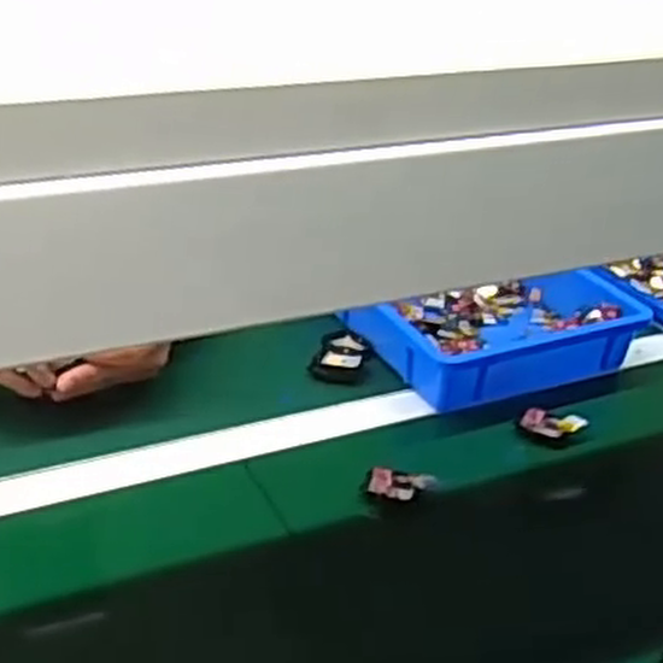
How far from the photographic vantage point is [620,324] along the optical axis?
3.004ft

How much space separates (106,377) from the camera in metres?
0.804

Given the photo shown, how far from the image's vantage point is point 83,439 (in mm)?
807

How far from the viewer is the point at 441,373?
846mm

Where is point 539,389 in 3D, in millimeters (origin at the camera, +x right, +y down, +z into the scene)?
(194, 57, 897)

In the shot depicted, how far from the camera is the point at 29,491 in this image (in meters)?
0.755

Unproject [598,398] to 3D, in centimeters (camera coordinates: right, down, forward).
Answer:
(25.6, 6.7, 92.0)

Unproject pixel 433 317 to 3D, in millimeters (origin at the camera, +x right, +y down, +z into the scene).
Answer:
(102, -9, 979)

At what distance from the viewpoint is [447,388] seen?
2.809 ft

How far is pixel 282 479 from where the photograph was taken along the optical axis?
776 millimetres

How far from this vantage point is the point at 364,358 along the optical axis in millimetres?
924

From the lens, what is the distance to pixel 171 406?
0.840 m
